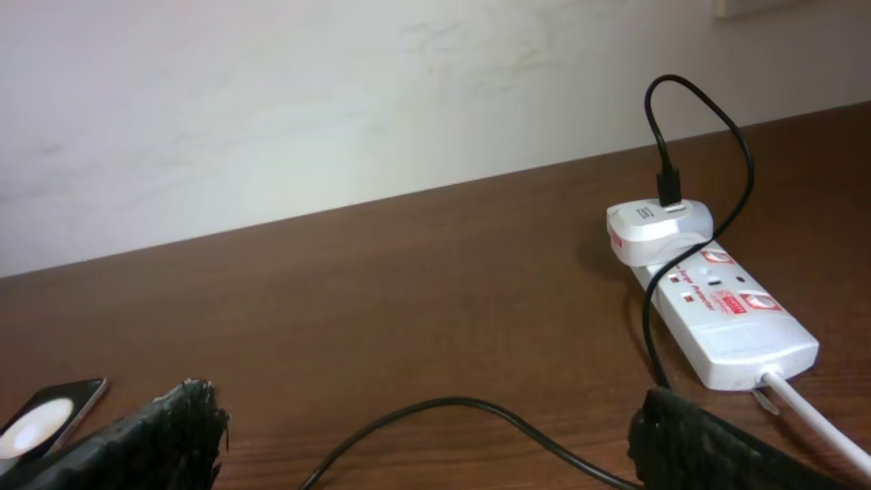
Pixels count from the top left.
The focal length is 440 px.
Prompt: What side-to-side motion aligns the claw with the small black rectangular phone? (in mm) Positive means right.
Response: -332

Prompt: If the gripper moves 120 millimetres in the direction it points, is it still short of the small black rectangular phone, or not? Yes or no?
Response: Yes

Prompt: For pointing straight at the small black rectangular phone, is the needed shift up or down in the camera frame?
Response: down

